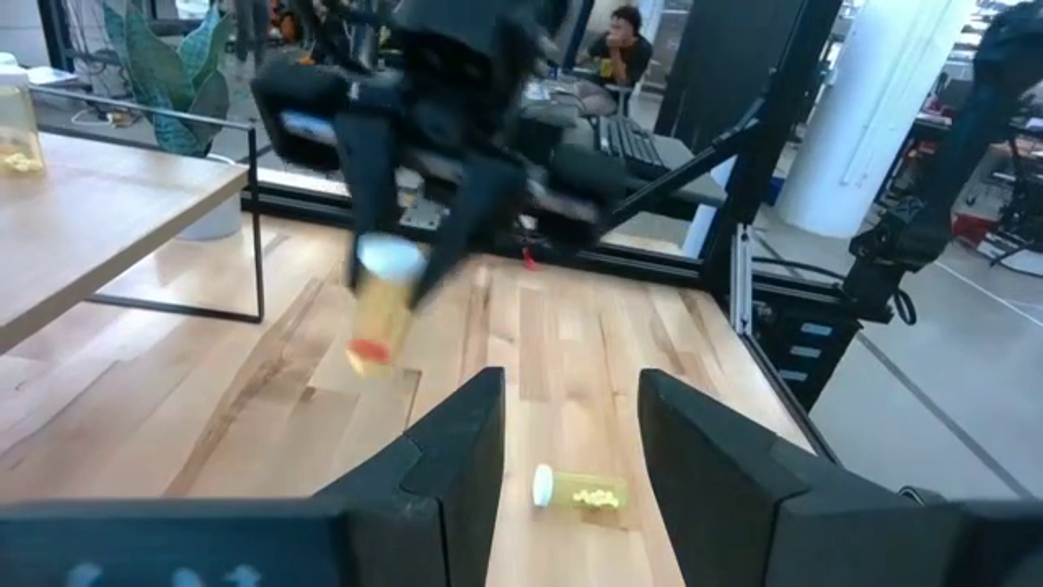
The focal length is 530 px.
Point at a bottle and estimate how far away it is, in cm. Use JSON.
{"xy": [378, 307], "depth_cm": 23.1}
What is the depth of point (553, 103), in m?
1.044
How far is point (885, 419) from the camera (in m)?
2.016
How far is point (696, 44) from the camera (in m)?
3.513
